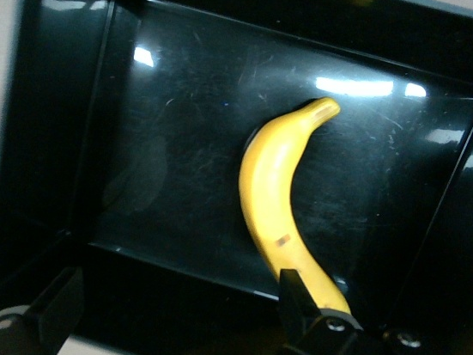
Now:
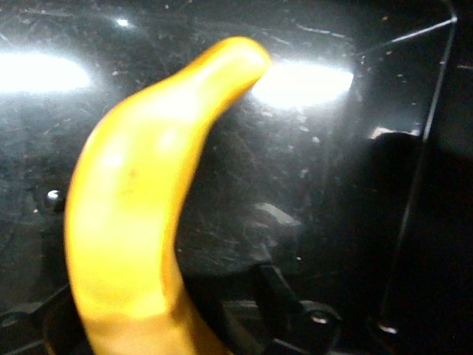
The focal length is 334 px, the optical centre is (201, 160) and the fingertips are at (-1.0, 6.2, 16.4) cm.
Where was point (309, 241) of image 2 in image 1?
[385, 206]
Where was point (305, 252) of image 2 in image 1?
[382, 211]
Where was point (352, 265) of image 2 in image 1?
[407, 222]
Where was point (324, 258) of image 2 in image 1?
[392, 216]
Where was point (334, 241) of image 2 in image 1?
[399, 207]
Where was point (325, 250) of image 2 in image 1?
[393, 212]
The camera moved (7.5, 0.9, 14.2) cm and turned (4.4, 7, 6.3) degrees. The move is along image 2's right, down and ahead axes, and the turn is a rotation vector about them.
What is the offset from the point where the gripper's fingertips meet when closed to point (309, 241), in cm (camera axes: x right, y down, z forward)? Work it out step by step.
In image 1: (385, 206)
Lens distortion: small
Corrected for the turn = (385, 206) rotated by (-4.4, -7, -6.3) degrees = (342, 212)
Disparity in x = 342 − 309 = 33 px
Pixels from centre = 342 − 201 = 141 px
Depth = (focal length × move right − pixels from centre × move ahead) / disparity = (334 × 7.5 − 141 × 14.2) / 33 = (2505 − 2002.2) / 33 = 502.8 / 33 = 15.2 cm
Right of the camera = (x − centre x) × depth / focal length = (309 − 201) × 15.2 / 334 = 4.9 cm
Down from the camera = (y − centre y) × depth / focal length = (241 − 160) × 15.2 / 334 = 3.7 cm
From the fingertips = (right, down, depth) − fingertips = (4.9, 3.7, 15.2) − (-1.0, 6.2, 16.4) = (5.9, -2.5, -1.2) cm
Between the fingers? no
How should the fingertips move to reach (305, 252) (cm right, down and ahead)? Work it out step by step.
In image 1: (382, 211)
Lens distortion: small
Corrected for the turn = (382, 211) rotated by (-4.4, -7, -6.3) degrees = (340, 217)
Disparity in x = 340 − 305 = 35 px
Pixels from centre = 340 − 201 = 139 px
Depth = (focal length × move right − pixels from centre × move ahead) / disparity = (334 × 7.5 − 139 × 14.2) / 35 = (2505 − 1973.8) / 35 = 531.2 / 35 = 15.2 cm
Right of the camera = (x − centre x) × depth / focal length = (305 − 201) × 15.2 / 334 = 4.7 cm
Down from the camera = (y − centre y) × depth / focal length = (252 − 160) × 15.2 / 334 = 4.2 cm
From the fingertips = (right, down, depth) − fingertips = (4.7, 4.2, 15.2) − (-1.0, 6.2, 16.4) = (5.7, -2.0, -1.2) cm
Between the fingers? no
